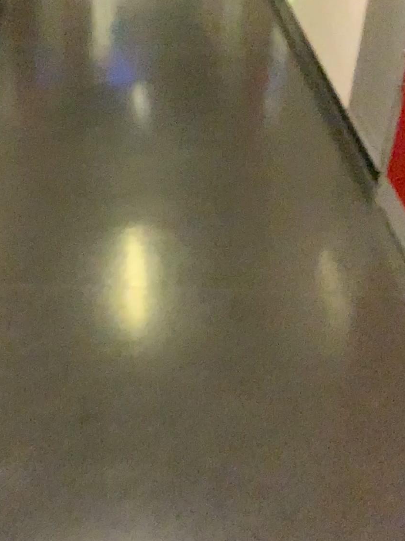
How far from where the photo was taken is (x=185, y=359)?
5.87 ft

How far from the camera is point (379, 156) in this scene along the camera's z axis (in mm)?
2395

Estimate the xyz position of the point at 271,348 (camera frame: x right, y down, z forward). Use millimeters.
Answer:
(161, 181, 1842)

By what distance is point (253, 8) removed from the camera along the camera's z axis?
4.06 meters

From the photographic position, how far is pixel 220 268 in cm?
210

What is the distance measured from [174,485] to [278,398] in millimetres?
332

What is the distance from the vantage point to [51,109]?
2912 millimetres

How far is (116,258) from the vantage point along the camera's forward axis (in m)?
2.11

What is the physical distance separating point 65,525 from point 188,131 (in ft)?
5.69

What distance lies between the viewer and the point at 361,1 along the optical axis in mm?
2592

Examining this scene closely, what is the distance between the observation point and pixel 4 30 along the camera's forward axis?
3631mm

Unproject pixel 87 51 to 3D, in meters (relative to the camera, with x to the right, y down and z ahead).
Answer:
(-0.53, -1.00, 3.46)

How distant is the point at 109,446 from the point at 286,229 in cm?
97

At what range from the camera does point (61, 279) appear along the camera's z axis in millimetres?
2009

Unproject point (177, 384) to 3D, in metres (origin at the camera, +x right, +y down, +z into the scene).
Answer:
(-0.06, 0.25, 1.72)

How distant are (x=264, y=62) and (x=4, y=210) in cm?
165
